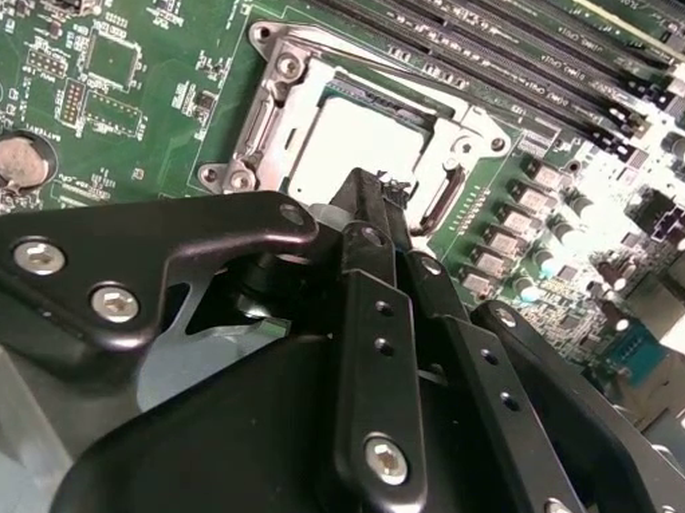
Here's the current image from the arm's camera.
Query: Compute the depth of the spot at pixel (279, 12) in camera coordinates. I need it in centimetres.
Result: around 17 centimetres
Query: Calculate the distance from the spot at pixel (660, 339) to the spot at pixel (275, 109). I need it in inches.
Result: around 7 inches
